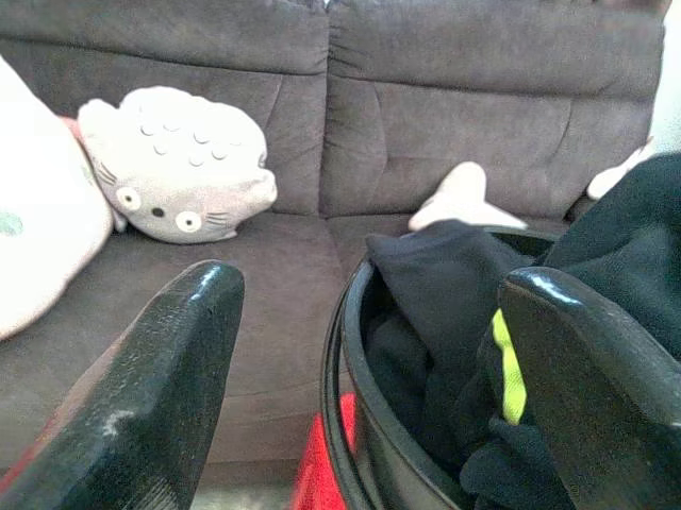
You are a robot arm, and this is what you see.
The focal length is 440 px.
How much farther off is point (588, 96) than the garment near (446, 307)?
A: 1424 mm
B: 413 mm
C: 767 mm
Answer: C: 767 mm
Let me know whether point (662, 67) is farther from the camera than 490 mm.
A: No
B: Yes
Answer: B: Yes
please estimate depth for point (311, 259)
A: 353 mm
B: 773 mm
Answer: B: 773 mm
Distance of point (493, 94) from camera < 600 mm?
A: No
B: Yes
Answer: A: No
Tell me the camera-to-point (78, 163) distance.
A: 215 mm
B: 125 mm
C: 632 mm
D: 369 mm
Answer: C: 632 mm
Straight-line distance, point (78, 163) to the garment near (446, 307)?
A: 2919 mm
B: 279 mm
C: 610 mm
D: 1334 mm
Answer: C: 610 mm
